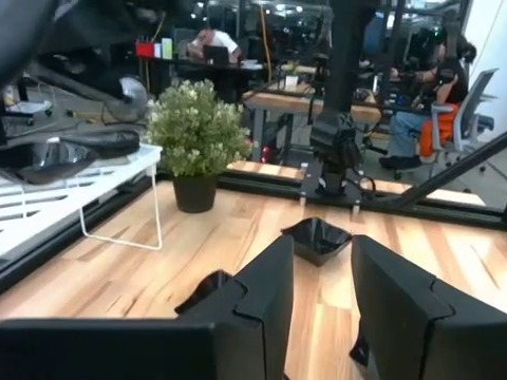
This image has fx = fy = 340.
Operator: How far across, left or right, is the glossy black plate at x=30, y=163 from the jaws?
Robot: left: 10.4 inches
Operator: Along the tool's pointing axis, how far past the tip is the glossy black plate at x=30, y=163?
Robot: 8.6 inches
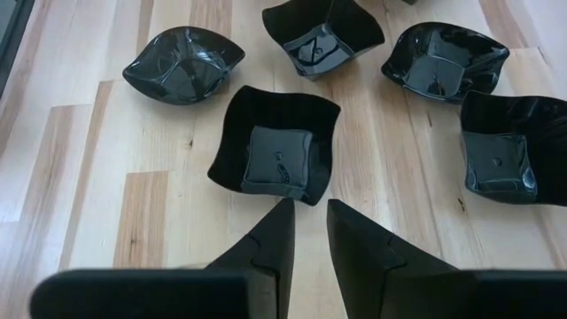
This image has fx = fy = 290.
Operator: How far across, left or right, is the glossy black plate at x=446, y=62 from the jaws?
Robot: right: 5.3 inches
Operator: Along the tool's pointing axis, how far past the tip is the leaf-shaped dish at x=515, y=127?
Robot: 4.9 inches
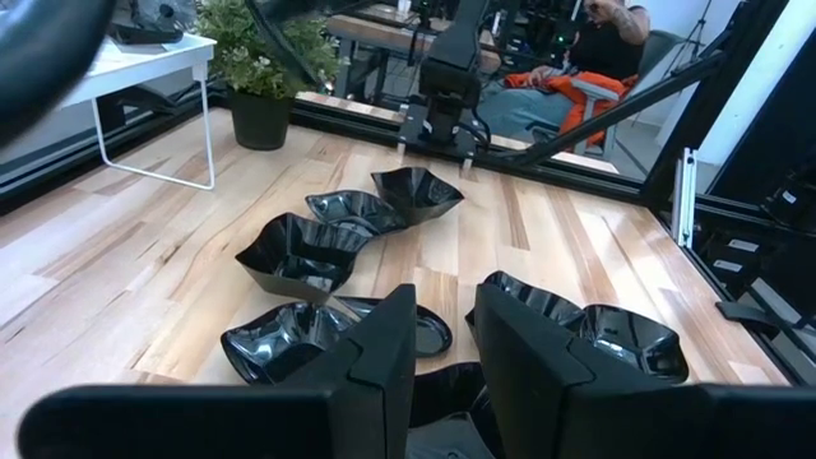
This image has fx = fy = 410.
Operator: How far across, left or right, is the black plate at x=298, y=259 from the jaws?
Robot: left: 4.5 inches
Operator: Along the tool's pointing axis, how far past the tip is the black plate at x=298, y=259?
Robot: 9.9 inches
